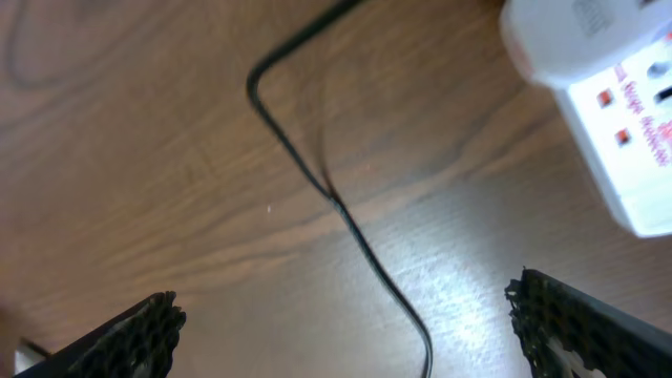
### fingers -> the white power strip: lateral, vertical, depth?
1: left: 13.6 cm, down: 5.0 cm, forward: 10.3 cm
2: right: 13.6 cm, up: 5.0 cm, forward: 10.3 cm
3: left: 13.6 cm, up: 5.0 cm, forward: 10.3 cm
4: right: 13.6 cm, down: 5.0 cm, forward: 10.3 cm
2

